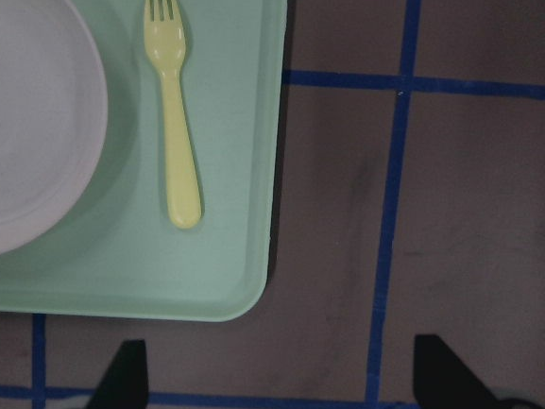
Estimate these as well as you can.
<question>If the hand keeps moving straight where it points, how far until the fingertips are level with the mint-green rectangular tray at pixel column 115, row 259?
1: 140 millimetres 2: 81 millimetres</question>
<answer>1: 140 millimetres</answer>
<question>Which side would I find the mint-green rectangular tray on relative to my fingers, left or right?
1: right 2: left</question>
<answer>2: left</answer>
